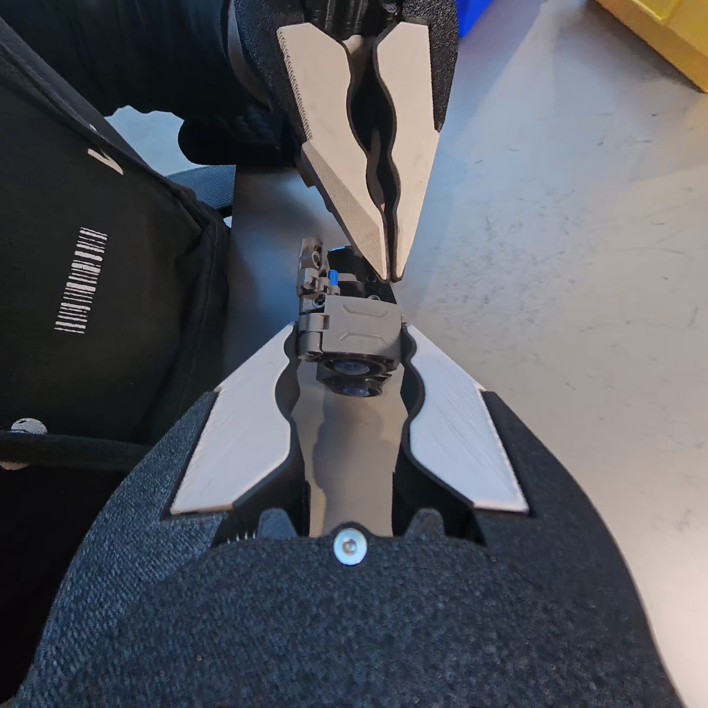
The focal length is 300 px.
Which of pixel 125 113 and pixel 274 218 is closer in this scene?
pixel 274 218

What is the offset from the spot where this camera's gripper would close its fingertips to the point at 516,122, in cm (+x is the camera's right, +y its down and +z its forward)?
(14.3, -18.8, 10.8)

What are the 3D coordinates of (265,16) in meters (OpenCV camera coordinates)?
(-0.033, -0.127, 0.112)

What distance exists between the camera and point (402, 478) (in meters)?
0.078

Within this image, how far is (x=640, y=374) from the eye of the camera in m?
0.172

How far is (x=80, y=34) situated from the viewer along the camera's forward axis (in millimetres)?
222

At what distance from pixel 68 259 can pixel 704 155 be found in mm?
415

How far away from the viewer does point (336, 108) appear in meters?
0.119

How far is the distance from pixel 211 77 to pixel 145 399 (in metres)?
0.263

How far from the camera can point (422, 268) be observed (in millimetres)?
222

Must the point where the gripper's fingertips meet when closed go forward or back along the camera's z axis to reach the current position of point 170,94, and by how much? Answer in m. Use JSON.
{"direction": "forward", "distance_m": 0.110}

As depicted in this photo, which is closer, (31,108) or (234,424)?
(234,424)

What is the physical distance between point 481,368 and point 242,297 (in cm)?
18.6

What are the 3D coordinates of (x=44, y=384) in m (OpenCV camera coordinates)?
(-0.134, 0.013, 0.128)

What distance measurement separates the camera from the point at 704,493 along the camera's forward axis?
14.8 cm

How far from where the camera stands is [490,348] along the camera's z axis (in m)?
0.192

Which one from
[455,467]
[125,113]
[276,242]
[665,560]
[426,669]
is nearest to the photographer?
[426,669]

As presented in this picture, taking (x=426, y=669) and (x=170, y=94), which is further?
(x=170, y=94)

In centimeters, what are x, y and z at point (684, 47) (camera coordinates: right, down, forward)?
(26.7, -24.7, 24.0)

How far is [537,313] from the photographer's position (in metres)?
0.195

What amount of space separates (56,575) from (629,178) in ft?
1.437

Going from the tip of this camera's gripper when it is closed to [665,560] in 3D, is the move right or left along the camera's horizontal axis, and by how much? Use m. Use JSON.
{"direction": "right", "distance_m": 0.148}

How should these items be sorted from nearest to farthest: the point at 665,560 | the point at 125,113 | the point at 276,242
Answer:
the point at 665,560 < the point at 276,242 < the point at 125,113

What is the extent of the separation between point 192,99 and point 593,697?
15.45 inches

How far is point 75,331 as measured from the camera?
14.0 centimetres

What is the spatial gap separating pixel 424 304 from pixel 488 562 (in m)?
0.178

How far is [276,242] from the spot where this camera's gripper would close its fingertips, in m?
0.147
